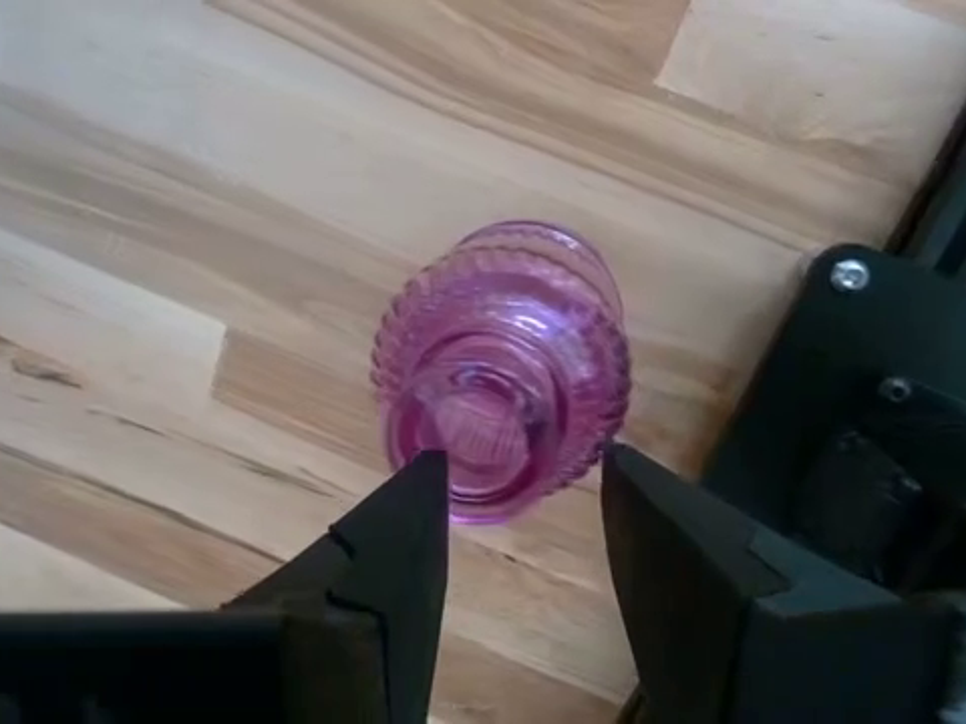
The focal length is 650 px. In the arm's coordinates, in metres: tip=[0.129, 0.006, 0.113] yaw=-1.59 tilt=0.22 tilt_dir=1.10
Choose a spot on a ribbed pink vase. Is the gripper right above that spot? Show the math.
Ribbed pink vase: pixel (502, 373)
Where the gripper would land: (536, 443)
Error right in the image ≈ -0.006 m
Error up in the image ≈ 0.013 m
Image right, in the arm's axes = (cos(yaw), sin(yaw)) = (cos(-1.59), sin(-1.59)) = (-0.019, -1.000)
Image up, in the arm's axes = (-sin(yaw), cos(yaw)) = (1.000, -0.019)
Move = error right × image right + error up × image up = -0.006 × (-0.019, -1.000) + 0.013 × (1.000, -0.019) = (0.013, 0.006) m
Target = tip + move = (0.129, 0.006) + (0.013, 0.006) = (0.142, 0.012) m
Length of the move = √(0.013² + 0.006²) = 0.014 m
Lined up (within 0.02 m)? 0.014 < 0.02, so yes
